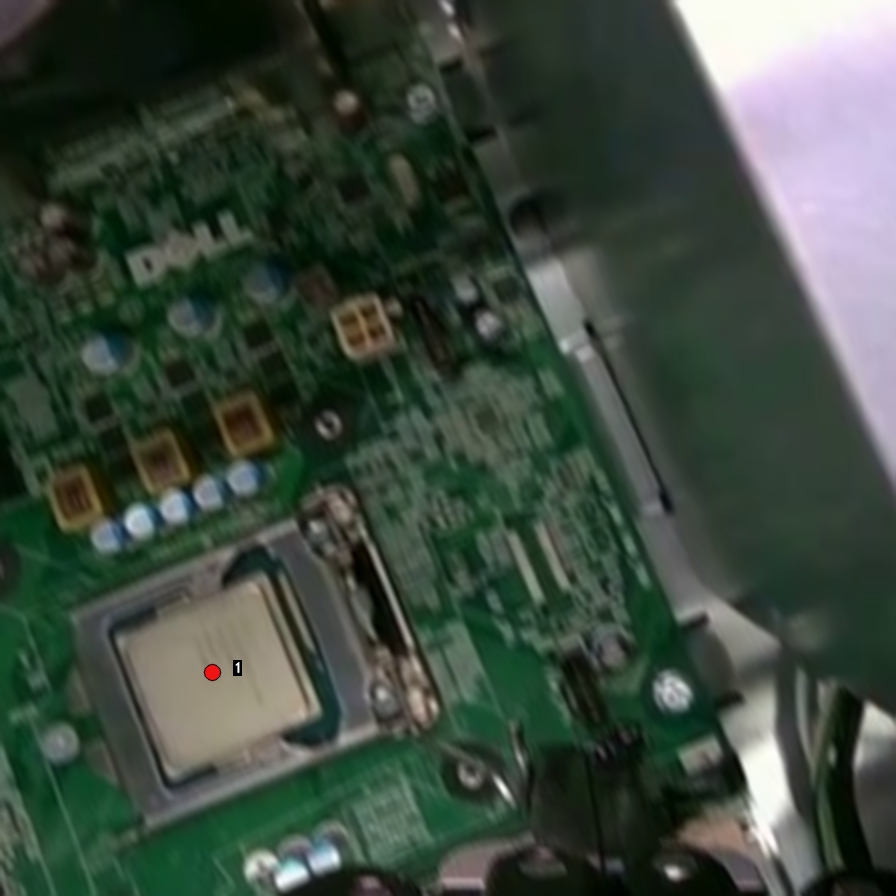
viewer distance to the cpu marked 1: 206 mm
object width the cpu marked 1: 33 mm
